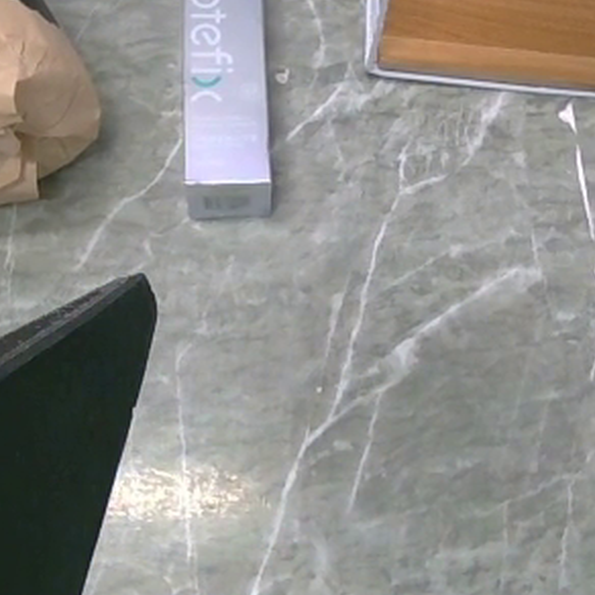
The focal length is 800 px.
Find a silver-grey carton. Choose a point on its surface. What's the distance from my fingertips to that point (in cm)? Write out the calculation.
Where the fingertips would meet: at (373, 301), depth ~ 14.9 cm
Silver-grey carton: at (229, 166), depth ~ 39.8 cm
Forward = object depth - fingertip depth = 39.8 - 14.9 = 24.9 cm
Right of the fingertips ~ -8.2 cm
Down from the fingertips ~ -3.8 cm
Distance = sqrt(forward**2 + right**2 + down**2) = sqrt(24.9**2 + (-8.2)**2 + (-3.8)**2) = 26.5 cm
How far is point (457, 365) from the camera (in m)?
0.410
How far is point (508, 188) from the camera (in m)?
0.464
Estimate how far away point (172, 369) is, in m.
0.385
